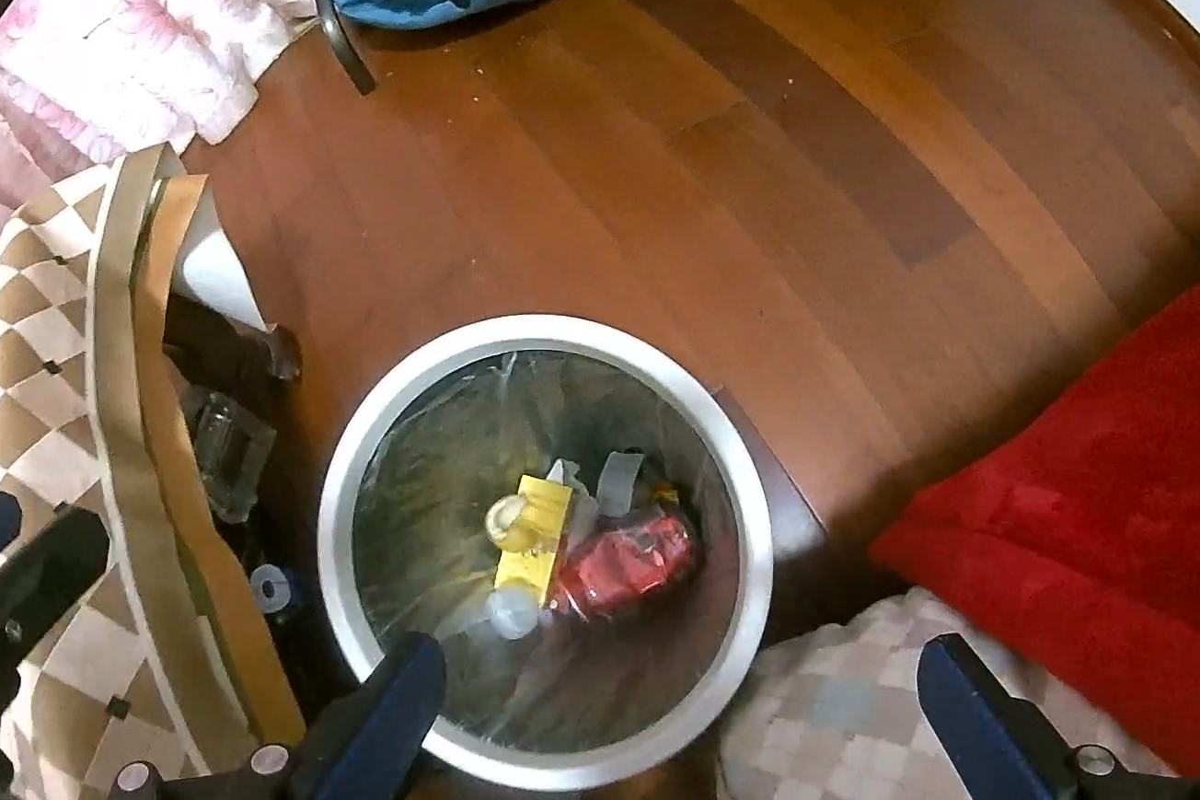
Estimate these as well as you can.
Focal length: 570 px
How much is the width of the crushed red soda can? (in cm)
6.2 cm
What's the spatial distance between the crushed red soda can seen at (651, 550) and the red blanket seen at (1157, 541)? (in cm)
34.7 cm
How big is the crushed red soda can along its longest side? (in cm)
12.9 cm
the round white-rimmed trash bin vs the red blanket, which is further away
the round white-rimmed trash bin
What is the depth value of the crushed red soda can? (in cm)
43.8 cm
